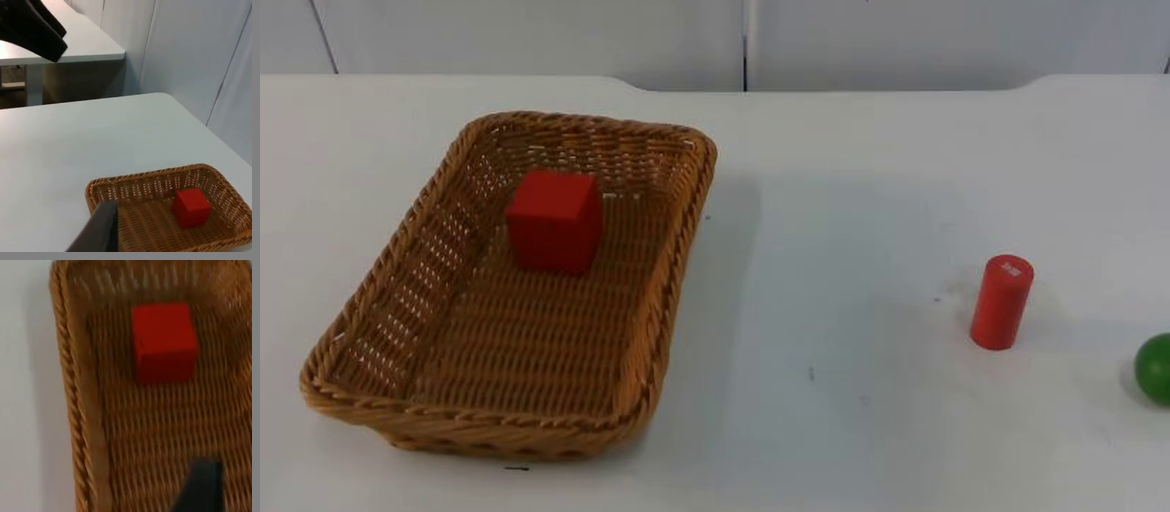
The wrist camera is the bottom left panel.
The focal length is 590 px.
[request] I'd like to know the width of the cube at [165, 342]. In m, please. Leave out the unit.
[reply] 0.056
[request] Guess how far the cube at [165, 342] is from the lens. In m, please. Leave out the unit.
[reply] 0.494
